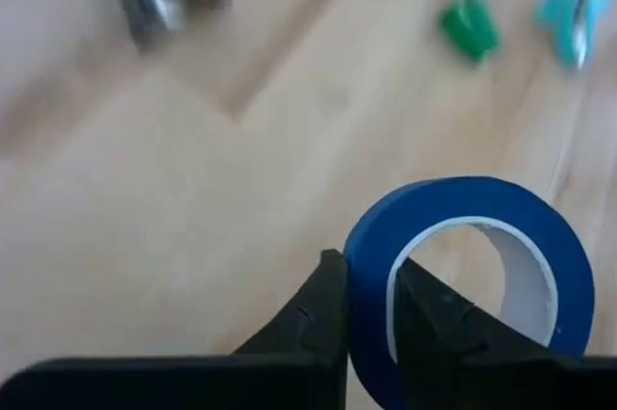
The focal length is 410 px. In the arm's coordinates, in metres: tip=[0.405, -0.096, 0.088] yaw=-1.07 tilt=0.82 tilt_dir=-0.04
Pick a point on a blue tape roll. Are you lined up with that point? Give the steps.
Blue tape roll: at (549, 299)
Going straight down, the gripper lands at: (258, 301)
Offset right in the image ≈ 0.043 m
Offset up in the image ≈ -0.007 m
Image right, in the arm's axes = (cos(yaw), sin(yaw)) = (cos(-1.07), sin(-1.07)) = (0.480, -0.877)
Image up, in the arm's axes = (-sin(yaw), cos(yaw)) = (0.877, 0.480)
Move = offset right × image right + offset up × image up = 0.043 × (0.480, -0.877) + (-0.007) × (0.877, 0.480) = (0.015, -0.041) m
Target = tip + move = (0.405, -0.096) + (0.015, -0.041) = (0.420, -0.137) m
Distance to move = √(0.015² + (-0.041)²) = 0.044 m
Lined up (within 0.02 m)? 0.044 ≥ 0.02, so no
